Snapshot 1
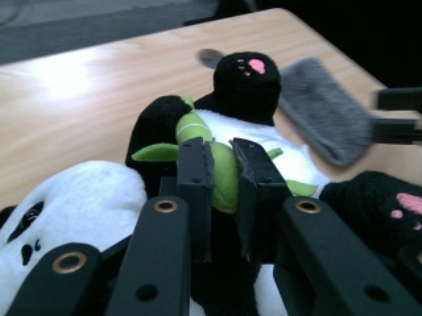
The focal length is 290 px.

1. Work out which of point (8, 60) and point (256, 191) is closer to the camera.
point (256, 191)
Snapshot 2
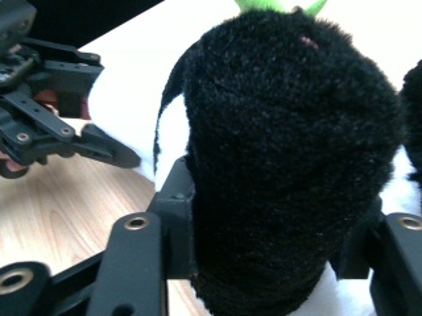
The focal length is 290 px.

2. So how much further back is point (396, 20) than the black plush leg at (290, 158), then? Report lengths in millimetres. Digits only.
266
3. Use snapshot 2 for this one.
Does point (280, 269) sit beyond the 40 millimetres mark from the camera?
yes
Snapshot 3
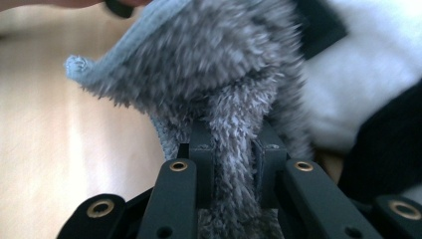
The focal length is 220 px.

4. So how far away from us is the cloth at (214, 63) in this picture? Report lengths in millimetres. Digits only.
85
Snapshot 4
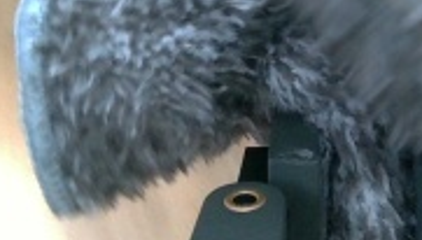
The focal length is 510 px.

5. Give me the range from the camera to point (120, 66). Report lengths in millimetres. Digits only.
96
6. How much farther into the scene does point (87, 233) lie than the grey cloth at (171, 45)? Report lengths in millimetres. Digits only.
75
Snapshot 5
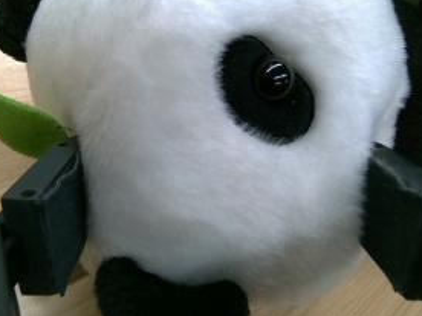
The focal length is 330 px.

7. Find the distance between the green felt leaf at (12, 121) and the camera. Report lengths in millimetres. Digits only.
93
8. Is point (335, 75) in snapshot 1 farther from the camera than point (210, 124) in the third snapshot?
yes
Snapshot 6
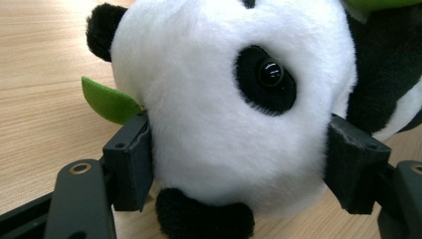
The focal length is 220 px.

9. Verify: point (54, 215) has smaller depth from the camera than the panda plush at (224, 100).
yes
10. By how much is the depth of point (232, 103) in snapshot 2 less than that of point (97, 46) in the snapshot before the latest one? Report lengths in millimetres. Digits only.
32
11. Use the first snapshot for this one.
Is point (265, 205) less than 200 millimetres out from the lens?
yes
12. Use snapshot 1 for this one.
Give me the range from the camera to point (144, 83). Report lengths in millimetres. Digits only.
369
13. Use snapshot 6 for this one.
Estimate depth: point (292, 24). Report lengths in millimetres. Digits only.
82
